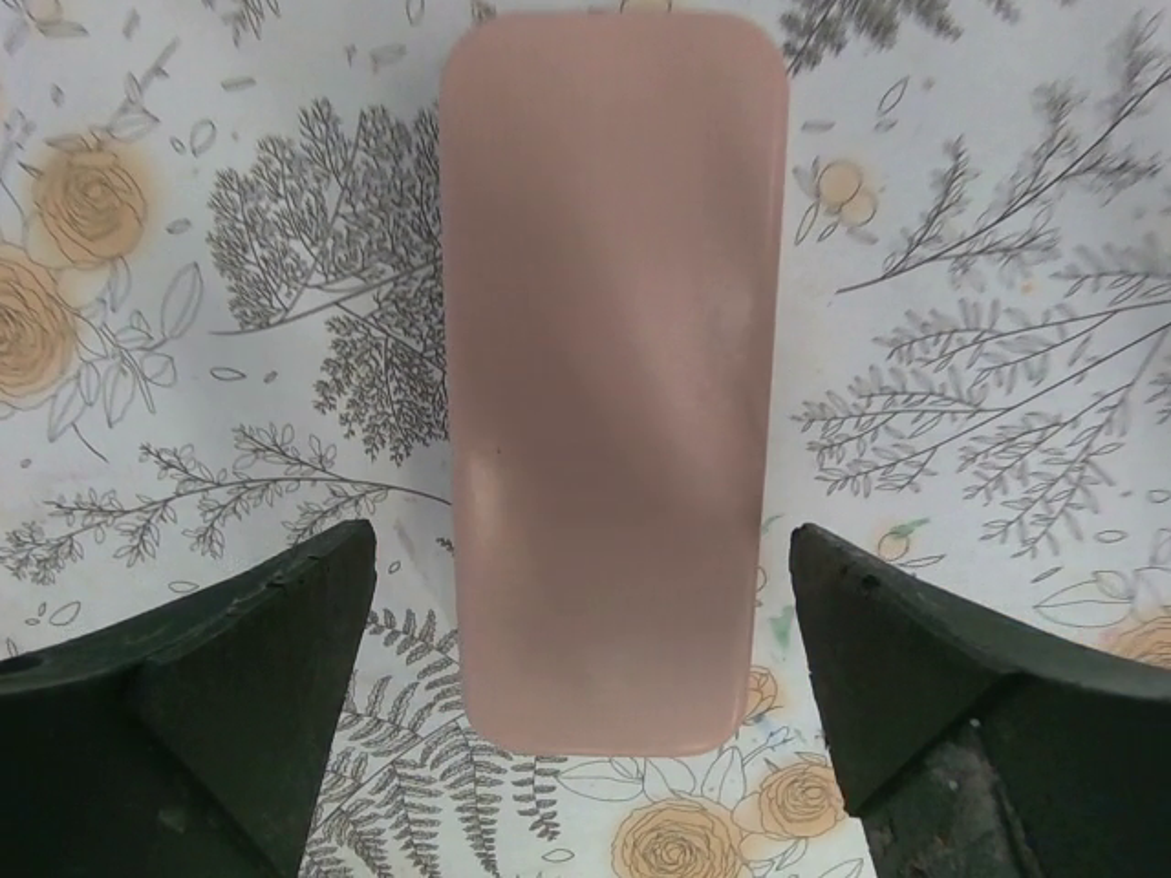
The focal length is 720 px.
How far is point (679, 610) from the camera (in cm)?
16.0
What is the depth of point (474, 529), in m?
0.157
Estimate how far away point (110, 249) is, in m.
0.176
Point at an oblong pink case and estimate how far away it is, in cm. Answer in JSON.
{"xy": [612, 145], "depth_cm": 13.8}
